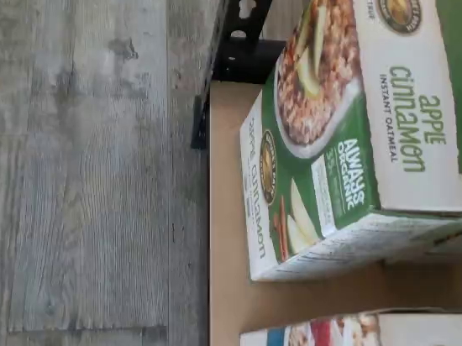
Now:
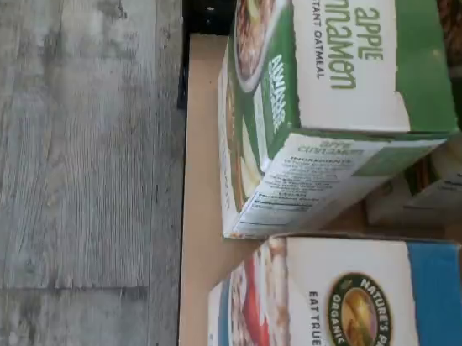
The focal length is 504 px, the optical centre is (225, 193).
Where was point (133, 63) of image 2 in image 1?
[146, 103]
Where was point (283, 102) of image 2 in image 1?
[361, 184]
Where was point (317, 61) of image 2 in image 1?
[390, 146]
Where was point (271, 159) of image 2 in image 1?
[338, 229]
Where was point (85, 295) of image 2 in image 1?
[105, 335]
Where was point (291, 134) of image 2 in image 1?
[370, 214]
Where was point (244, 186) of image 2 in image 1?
[291, 242]
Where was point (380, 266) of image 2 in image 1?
[460, 339]
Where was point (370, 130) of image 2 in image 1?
[441, 210]
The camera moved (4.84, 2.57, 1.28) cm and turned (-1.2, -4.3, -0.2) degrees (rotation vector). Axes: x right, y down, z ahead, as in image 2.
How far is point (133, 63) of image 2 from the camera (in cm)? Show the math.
Match in image 1: (146, 103)
Lens distortion: small
With the camera's turn undone = (146, 103) rotated by (1.2, 4.3, 0.2) degrees = (184, 93)
Disparity in x = 184 - 133 = 51 px
Pixels from centre = 184 - 225 = -41 px
Depth = (focal length × move right - pixels from centre × move ahead) / disparity = (504 × 4.84 - (-41) × 1.28) / 51 = (2439.36 - (-52.48)) / 51 = 2491.84 / 51 = 48.9 cm
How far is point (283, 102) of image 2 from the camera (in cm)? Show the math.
Match in image 1: (361, 184)
Lens distortion: small
With the camera's turn undone = (361, 184) rotated by (1.2, 4.3, 0.2) degrees = (403, 174)
Disparity in x = 403 - 283 = 120 px
Pixels from centre = 403 - 225 = 178 px
Depth = (focal length × move right - pixels from centre × move ahead) / disparity = (504 × 4.84 - 178 × 1.28) / 120 = (2439.36 - 227.84) / 120 = 2211.52 / 120 = 18.4 cm
